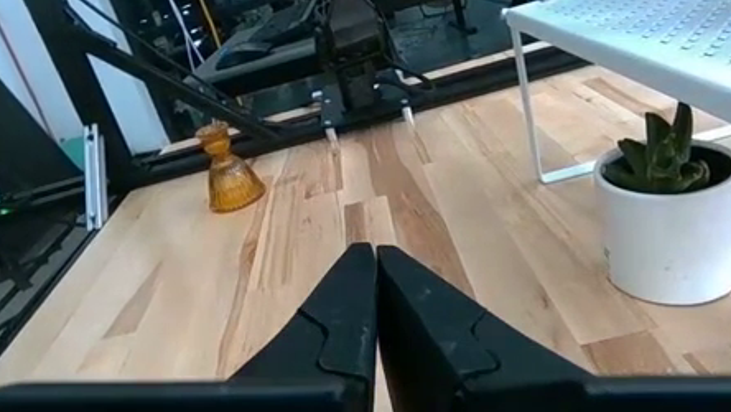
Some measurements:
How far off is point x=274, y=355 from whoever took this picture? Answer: 0.063 m
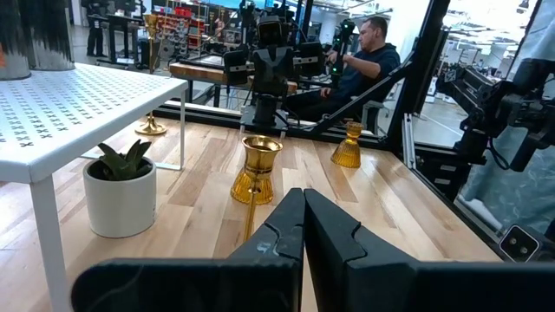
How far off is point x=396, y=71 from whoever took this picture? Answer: 0.708 m
